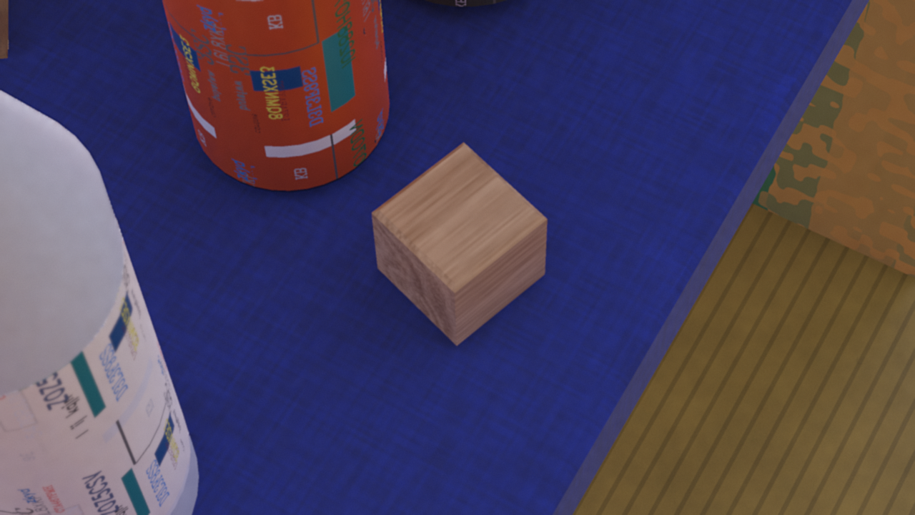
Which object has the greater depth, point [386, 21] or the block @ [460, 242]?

point [386, 21]

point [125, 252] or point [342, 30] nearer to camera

point [125, 252]

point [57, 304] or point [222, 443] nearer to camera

point [57, 304]

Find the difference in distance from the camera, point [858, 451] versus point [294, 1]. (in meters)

0.933 meters

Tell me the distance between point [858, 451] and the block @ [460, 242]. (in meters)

0.959 meters

